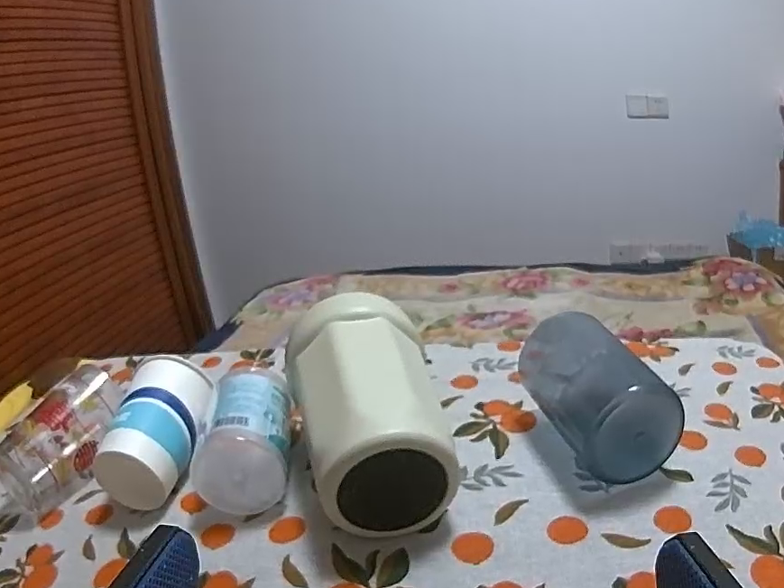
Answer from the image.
A horizontal scan of the image sees the tumbler before the cream cup. At which edge, left or right, does the scan finish?
left
To shift a zoomed-in viewing window from the tumbler over to the cream cup, would the window move right or left?
left
